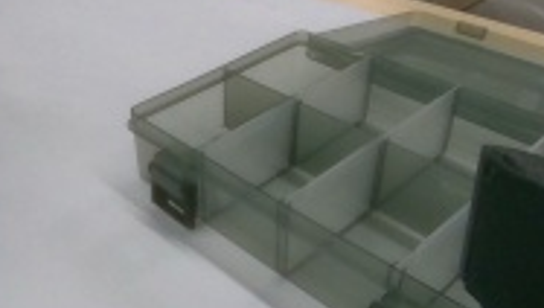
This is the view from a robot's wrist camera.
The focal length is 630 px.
From the lens, pixel (135,82) is about 15.8 inches away.
Of pixel (181,222) and pixel (327,286), the one with the larger depth is pixel (181,222).
The camera sees pixel (62,65) at a depth of 16.4 inches.
The distance from the camera to pixel (4,100) is 14.8 inches.
The camera is separated from pixel (370,79) by 14.0 inches.
Pixel (123,219) is at a depth of 11.5 inches.
